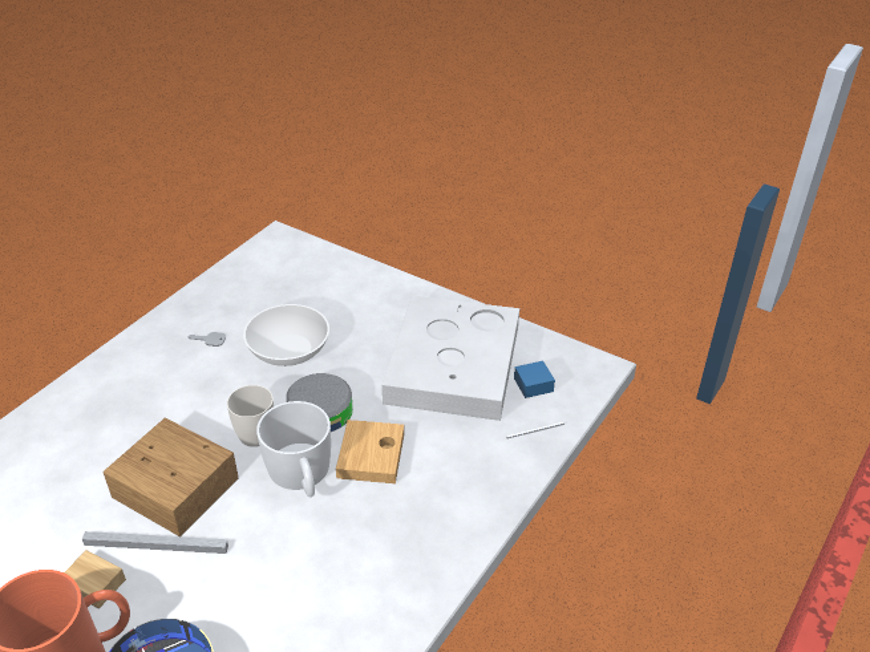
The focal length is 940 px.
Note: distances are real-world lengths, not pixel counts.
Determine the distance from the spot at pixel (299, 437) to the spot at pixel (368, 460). ~9.9 cm
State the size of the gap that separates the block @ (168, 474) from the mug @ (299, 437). ~3.1 cm
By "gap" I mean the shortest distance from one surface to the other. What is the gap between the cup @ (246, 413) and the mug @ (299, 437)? ~0.9 cm
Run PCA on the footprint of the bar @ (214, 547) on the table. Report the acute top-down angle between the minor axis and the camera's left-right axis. ~87°
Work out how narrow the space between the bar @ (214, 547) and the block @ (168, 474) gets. ~0.8 cm
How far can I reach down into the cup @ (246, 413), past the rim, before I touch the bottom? ~5.7 cm
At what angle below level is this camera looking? ~40°
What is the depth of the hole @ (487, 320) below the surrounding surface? ~0.6 cm
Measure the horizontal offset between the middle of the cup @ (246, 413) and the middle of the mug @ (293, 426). ~8.1 cm
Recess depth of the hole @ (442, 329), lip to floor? ~0.3 cm
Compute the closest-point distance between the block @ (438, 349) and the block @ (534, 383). ~0.7 cm
